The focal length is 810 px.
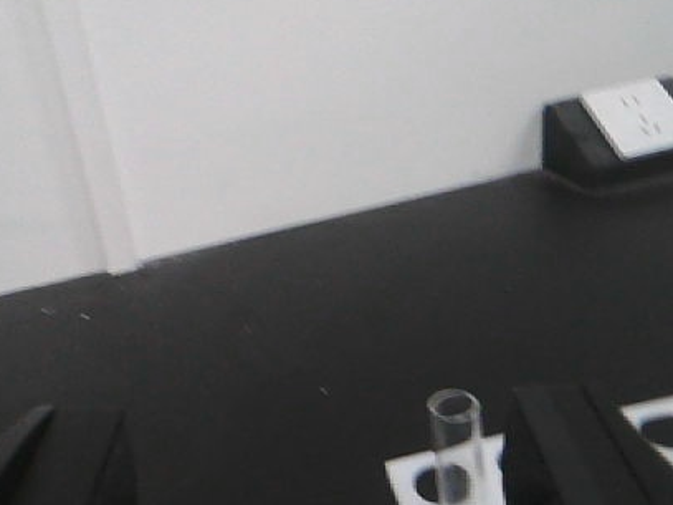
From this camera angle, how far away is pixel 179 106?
0.708 m

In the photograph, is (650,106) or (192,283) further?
(650,106)

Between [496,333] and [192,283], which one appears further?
[192,283]

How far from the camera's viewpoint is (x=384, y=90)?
0.765m

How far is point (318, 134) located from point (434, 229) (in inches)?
5.47

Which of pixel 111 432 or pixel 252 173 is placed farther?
pixel 252 173

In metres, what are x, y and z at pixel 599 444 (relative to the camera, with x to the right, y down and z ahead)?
(0.032, 0.023, 0.101)

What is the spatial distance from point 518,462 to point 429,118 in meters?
0.703

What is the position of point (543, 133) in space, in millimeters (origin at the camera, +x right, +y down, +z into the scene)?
(209, -120, 832)

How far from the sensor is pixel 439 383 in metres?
0.523

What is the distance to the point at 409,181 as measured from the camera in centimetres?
81.1

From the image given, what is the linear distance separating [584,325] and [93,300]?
393 mm

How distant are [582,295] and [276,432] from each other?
0.839ft

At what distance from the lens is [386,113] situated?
0.775m

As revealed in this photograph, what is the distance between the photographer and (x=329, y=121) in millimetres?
760

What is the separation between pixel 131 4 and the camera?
66.4cm

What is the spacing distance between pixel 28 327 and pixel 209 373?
0.617ft

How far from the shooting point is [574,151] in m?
0.788

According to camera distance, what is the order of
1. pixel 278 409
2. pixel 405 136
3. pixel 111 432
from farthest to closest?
pixel 405 136 → pixel 278 409 → pixel 111 432

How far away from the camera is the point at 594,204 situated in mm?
751

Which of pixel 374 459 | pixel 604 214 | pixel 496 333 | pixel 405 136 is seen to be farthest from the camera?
pixel 405 136

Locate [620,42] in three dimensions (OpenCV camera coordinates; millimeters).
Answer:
(284, -210, 827)

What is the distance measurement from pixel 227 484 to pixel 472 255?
31.3 centimetres
